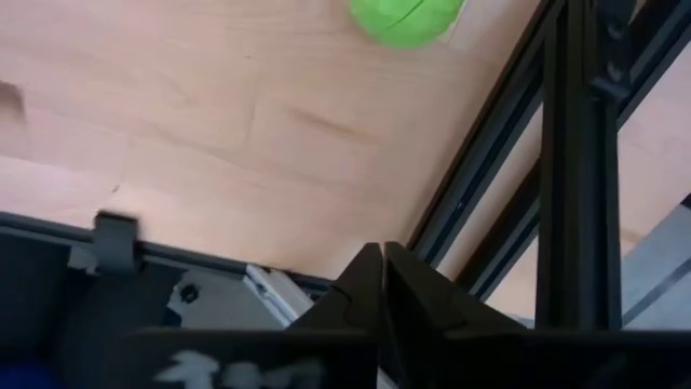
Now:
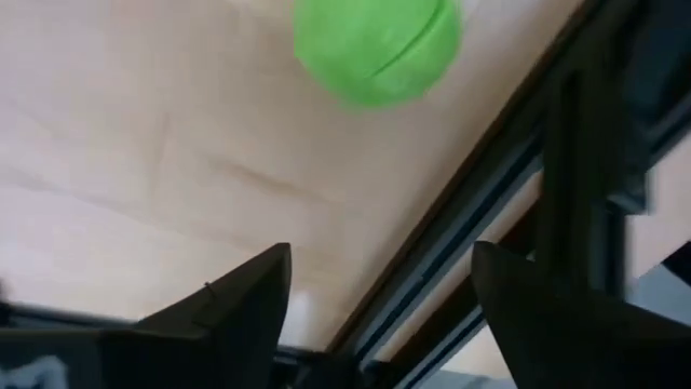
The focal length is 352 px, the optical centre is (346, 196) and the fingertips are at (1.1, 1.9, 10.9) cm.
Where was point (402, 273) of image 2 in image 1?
[445, 199]
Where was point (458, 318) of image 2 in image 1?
[507, 234]
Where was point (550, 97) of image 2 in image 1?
[546, 35]
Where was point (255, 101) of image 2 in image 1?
[319, 57]
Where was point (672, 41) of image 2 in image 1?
out of view
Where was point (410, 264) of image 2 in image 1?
[452, 189]
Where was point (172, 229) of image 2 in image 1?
[261, 172]
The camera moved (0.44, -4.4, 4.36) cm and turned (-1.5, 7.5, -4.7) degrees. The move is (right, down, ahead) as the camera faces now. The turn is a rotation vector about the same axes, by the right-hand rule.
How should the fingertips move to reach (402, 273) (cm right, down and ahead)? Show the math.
In image 1: (445, 199)
Lens distortion: small
With the camera's turn undone = (445, 199) rotated by (1.5, -7.5, 4.7) degrees = (397, 196)
Shift in y = 196 − 273 = -77 px
Pixels from centre = 196 − 196 = 0 px
Depth = (focal length × move down − pixels from centre × move ahead) / shift = (352 × (-4.4) − 0 × 4.36) / (-77) = (-1548.8 − 0) / (-77) = -1548.8 / (-77) = 20.1 cm
Right of the camera = (x − centre x) × depth / focal length = (402 − 346) × 20.1 / 352 = 3.2 cm
Down from the camera = (y − centre y) × depth / focal length = (273 − 196) × 20.1 / 352 = 4.4 cm
From the fingertips = (right, down, depth) − fingertips = (3.2, 4.4, 20.1) − (1.1, 1.9, 10.9) = (2.1, 2.5, 9.2) cm
Between the fingers? no
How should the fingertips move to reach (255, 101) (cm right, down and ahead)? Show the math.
In image 1: (319, 57)
Lens distortion: small
With the camera's turn undone = (319, 57) rotated by (1.5, -7.5, 4.7) degrees = (284, 40)
Shift in y = 40 − 101 = -61 px
Pixels from centre = 40 − 196 = -156 px
Depth = (focal length × move down − pixels from centre × move ahead) / shift = (352 × (-4.4) − (-156) × 4.36) / (-61) = (-1548.8 − (-680.16)) / (-61) = -868.64 / (-61) = 14.2 cm
Right of the camera = (x − centre x) × depth / focal length = (255 − 346) × 14.2 / 352 = -3.7 cm
Down from the camera = (y − centre y) × depth / focal length = (101 − 196) × 14.2 / 352 = -3.8 cm
From the fingertips = (right, down, depth) − fingertips = (-3.7, -3.8, 14.2) − (1.1, 1.9, 10.9) = (-4.8, -5.7, 3.3) cm
Between the fingers? no
